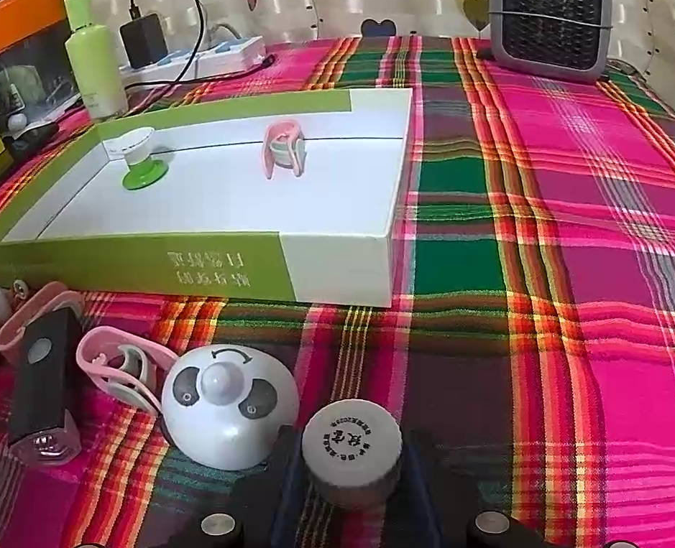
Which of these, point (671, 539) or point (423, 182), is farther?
point (423, 182)

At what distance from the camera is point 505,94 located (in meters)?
0.33

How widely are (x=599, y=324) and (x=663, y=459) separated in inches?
2.31

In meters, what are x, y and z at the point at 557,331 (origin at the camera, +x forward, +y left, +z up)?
(0.149, -0.081, -0.020)

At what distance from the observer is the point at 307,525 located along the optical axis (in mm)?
110

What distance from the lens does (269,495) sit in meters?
0.08

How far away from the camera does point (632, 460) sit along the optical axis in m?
0.11

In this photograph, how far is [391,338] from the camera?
15.6 centimetres

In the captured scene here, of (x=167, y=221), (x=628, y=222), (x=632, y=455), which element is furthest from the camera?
(x=167, y=221)

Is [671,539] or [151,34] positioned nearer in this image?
[671,539]

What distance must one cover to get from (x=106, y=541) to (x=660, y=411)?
0.629 ft

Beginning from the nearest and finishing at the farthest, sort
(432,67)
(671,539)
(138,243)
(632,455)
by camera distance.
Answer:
(671,539)
(632,455)
(138,243)
(432,67)

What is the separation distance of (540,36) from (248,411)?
1.325 ft

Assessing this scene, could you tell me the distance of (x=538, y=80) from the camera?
0.36m

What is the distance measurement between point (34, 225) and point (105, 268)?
0.397 feet

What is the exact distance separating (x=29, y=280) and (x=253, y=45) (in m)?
0.38

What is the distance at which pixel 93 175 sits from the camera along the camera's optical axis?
0.979 ft

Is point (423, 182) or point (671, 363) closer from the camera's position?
point (671, 363)

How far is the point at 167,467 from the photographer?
0.420 ft

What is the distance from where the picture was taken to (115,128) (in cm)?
29.6

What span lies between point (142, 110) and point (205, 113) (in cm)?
18.8

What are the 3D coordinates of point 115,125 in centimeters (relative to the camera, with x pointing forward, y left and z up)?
(29.4, 16.7, 11.7)

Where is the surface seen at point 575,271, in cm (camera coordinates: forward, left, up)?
(17.1, -10.2, 0.4)
